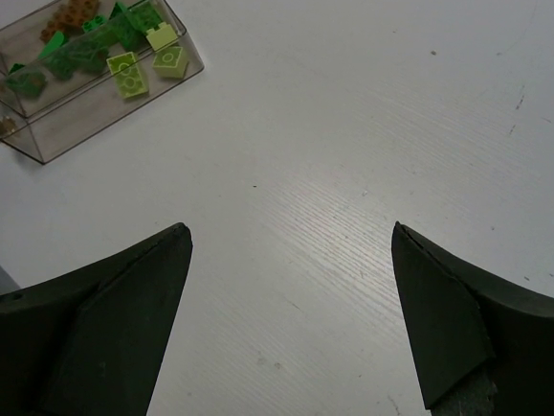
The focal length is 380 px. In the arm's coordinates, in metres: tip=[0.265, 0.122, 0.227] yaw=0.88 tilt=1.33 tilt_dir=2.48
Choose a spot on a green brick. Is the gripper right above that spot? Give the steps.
Green brick: at (130, 78)
Going straight down, the gripper lands at: (322, 309)
Error right in the image ~ -0.215 m
Error up in the image ~ 0.247 m
Image right, in the arm's axes = (cos(yaw), sin(yaw)) = (cos(0.88), sin(0.88)) = (0.637, 0.771)
Image up, in the arm's axes = (-sin(yaw), cos(yaw)) = (-0.771, 0.637)
Move = error right * image right + error up * image up = -0.215 * (0.637, 0.771) + 0.247 * (-0.771, 0.637) = (-0.327, -0.008) m
Goal = tip + move = (0.265, 0.122) + (-0.327, -0.008) = (-0.062, 0.114) m
Length of the move = sqrt((-0.327)**2 + (-0.008)**2) = 0.327 m
Lined up (within 0.02 m)? 0.327 >= 0.02, so no
